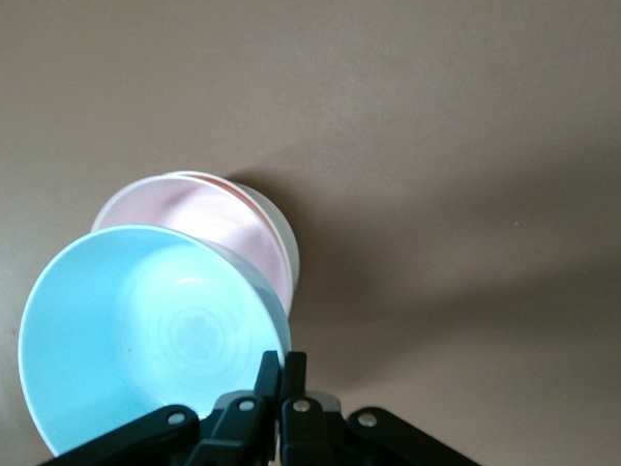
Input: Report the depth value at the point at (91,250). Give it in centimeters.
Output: 17 cm
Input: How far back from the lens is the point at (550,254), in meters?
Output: 0.21 m
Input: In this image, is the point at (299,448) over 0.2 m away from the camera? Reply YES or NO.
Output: NO
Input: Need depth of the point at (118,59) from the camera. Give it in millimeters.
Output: 271 mm
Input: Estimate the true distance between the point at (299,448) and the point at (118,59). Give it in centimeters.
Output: 28 cm
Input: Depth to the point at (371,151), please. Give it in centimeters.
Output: 23 cm
